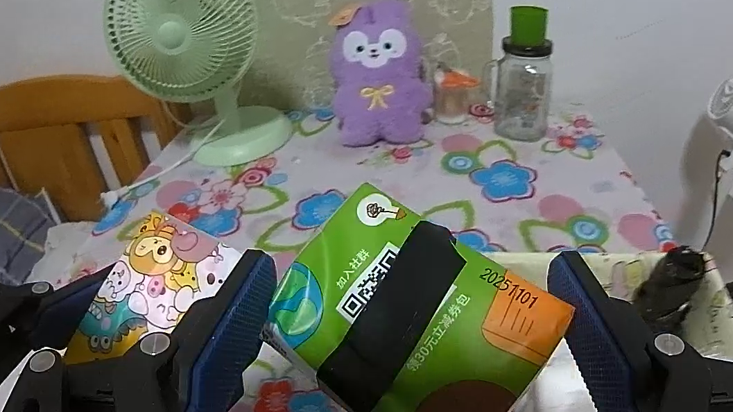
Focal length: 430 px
[request] Which of the two, the green tissue pack or the purple plush toy, is physically smaller?
[reply] The green tissue pack
[request] With the green tissue pack as the reference, is the green fan to its left or right in the image?
[reply] Left
[request] Is the green fan supposed to come closer to the camera or go farther from the camera to get to the green tissue pack?
[reply] Closer
